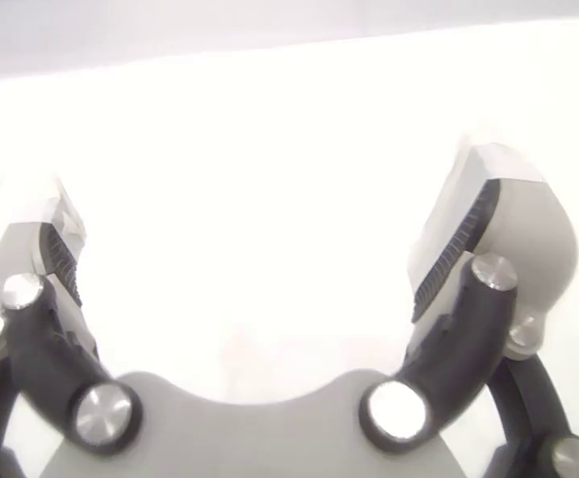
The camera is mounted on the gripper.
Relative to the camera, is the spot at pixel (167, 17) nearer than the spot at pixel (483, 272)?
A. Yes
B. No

B

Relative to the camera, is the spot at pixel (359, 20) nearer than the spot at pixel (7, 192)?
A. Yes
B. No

B

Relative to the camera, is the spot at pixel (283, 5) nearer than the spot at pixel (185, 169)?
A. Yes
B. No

B

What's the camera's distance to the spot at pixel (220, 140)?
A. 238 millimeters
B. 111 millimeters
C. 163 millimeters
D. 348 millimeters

D

